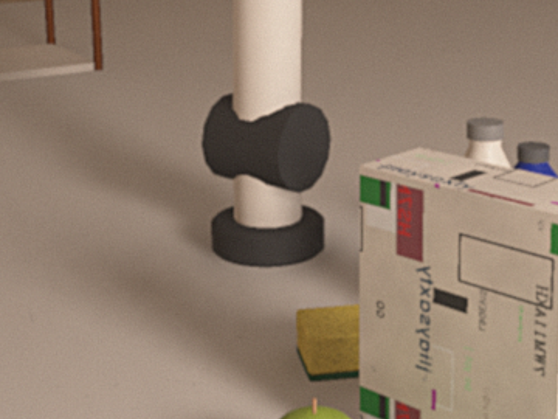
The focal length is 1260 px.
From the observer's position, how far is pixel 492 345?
2.567 ft

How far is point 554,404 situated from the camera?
0.76m

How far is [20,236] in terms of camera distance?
137.4 cm

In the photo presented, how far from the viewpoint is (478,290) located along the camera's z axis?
0.78 metres

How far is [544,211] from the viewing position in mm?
730

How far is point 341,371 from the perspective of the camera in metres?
1.02

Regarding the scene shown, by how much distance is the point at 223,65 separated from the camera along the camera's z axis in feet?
7.47

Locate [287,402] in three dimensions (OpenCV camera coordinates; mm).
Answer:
(7, 148, 981)

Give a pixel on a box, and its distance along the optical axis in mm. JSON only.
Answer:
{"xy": [489, 335], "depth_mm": 782}

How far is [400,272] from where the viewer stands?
32.48 inches
